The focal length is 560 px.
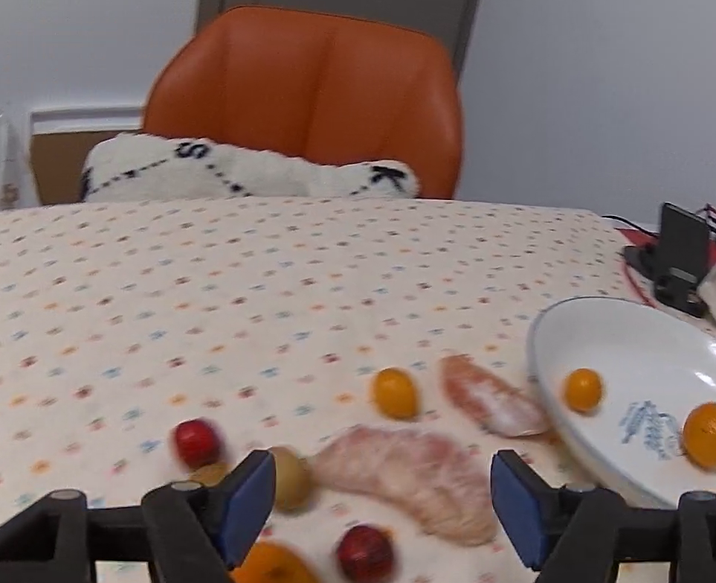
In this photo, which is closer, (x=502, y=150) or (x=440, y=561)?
(x=440, y=561)

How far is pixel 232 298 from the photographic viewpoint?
36.0 cm

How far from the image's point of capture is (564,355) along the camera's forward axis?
329 millimetres

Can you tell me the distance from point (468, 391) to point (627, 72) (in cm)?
116.0

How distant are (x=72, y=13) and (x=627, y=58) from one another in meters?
1.479

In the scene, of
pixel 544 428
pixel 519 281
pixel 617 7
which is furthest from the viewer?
pixel 617 7

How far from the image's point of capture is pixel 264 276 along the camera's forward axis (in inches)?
15.35

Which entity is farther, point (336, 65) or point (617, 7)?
point (617, 7)

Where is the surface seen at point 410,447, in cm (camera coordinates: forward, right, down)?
(24.7, 2.4, 7.2)

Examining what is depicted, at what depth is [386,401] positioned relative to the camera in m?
0.284

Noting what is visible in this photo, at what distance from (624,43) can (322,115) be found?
0.814 metres

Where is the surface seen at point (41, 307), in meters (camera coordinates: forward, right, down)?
(0.315, -0.204, 0.007)

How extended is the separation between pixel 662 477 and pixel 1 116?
160.1cm

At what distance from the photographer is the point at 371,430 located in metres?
0.252

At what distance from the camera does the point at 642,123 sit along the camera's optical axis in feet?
3.621

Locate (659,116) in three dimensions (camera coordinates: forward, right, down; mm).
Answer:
(1057, 661, -401)

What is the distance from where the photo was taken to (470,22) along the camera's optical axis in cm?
169.6

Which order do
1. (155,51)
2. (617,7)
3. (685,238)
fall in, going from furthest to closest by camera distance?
(155,51) → (617,7) → (685,238)

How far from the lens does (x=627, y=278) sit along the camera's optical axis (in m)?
0.506

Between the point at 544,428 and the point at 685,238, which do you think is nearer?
the point at 544,428

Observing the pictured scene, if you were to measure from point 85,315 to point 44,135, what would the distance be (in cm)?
136.3

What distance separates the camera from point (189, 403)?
0.272 meters

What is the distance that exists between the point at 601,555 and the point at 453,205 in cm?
52.5
